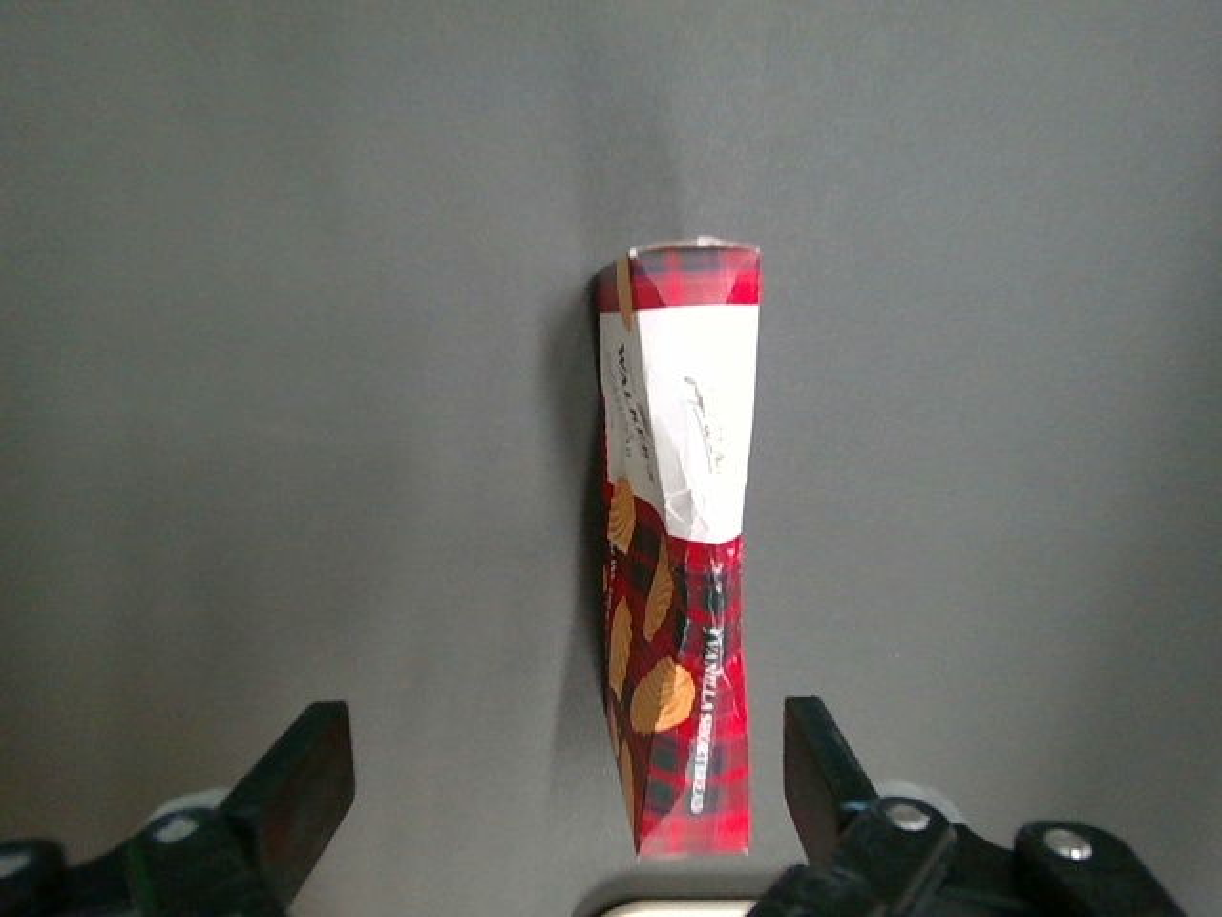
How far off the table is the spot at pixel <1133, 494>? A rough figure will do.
The spot at pixel <1133, 494> is 0.00m above the table.
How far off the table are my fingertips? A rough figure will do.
The fingertips are 0.18m off the table.
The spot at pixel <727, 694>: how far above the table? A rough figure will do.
Measured up from the table, the spot at pixel <727, 694> is at 0.11m.
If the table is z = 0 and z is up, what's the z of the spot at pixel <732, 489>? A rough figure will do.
Measured up from the table, the spot at pixel <732, 489> is at 0.11m.
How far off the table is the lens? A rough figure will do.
The camera is 0.33m above the table.
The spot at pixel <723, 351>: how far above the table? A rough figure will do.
The spot at pixel <723, 351> is 0.11m above the table.
